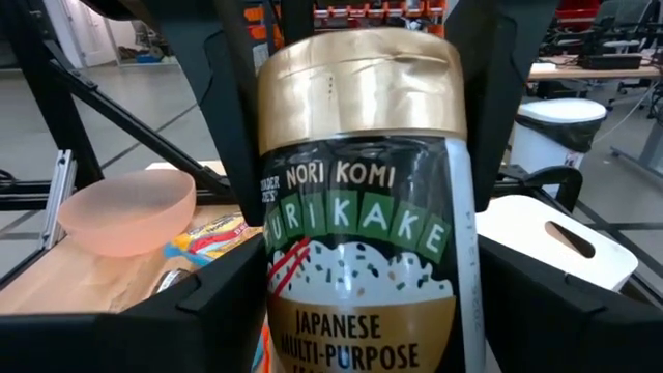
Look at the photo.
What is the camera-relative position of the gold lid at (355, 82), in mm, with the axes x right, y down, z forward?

5, -24, 76

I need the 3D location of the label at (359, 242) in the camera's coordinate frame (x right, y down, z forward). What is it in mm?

6, 11, 72

